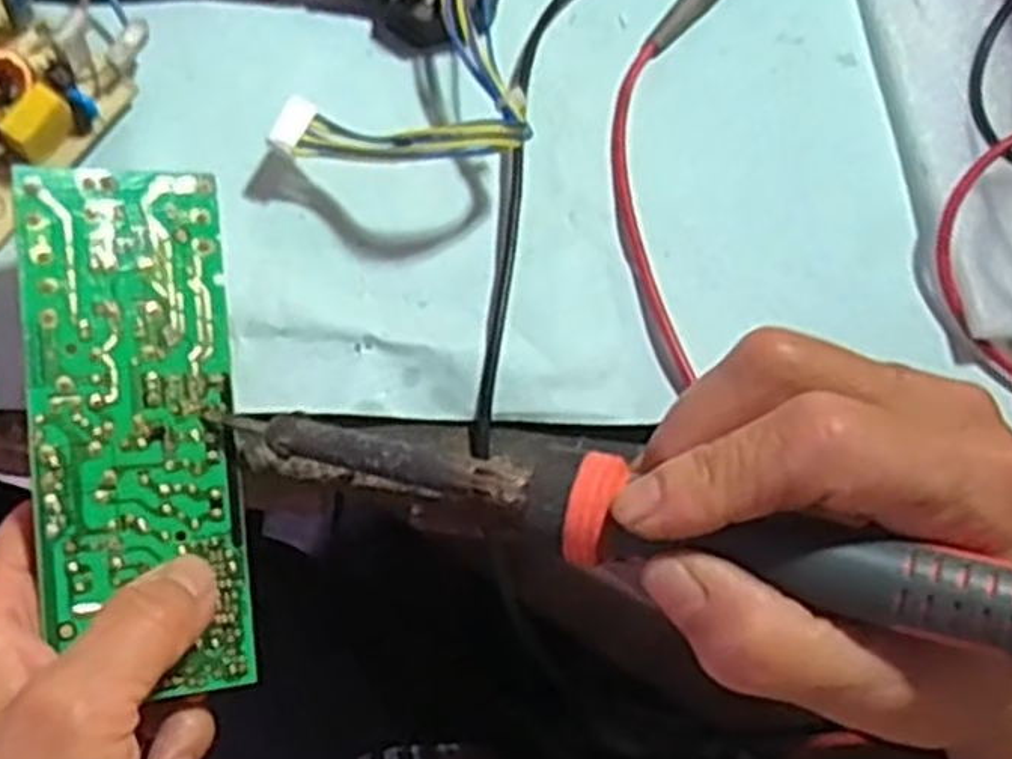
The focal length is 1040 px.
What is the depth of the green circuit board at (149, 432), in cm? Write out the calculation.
Opposite edges: (119, 173), (159, 701)
True span ≈ 14.1 cm
Span in pixels = √((159 − 119)² + (701 − 173)²) = 530 px
Distance = focal length × true span / span in pixels = 1040 × 14.1 / 530 = 27.7 cm
